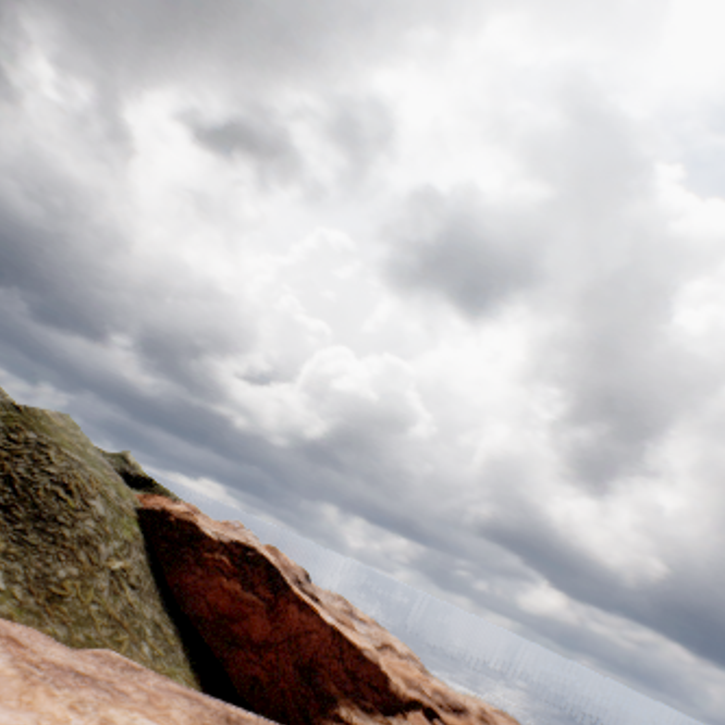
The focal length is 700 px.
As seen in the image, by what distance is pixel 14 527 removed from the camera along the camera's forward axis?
1468 inches

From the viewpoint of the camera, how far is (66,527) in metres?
40.0

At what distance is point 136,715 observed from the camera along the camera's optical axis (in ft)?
89.5

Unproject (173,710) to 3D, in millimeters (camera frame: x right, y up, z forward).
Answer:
(-8597, -15837, 29843)

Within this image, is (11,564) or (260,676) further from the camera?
(260,676)

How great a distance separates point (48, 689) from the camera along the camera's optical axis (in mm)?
25695

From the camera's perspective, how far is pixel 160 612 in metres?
43.1

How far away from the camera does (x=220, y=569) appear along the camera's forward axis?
48.6 meters

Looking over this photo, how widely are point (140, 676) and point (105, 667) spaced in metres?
1.91

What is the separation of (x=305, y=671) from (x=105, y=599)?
1597cm

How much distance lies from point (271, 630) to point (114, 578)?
12.2 metres

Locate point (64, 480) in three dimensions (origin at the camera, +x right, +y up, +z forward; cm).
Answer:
(-1921, -773, 4284)

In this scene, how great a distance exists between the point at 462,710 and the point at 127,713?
3884 cm

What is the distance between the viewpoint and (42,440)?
44.9m

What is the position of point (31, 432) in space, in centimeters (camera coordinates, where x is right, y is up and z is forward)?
(-2240, -490, 4506)

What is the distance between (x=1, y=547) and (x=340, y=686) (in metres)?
26.0

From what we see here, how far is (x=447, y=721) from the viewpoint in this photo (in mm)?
54618

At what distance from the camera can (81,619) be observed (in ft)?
117

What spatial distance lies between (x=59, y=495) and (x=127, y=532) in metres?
5.97
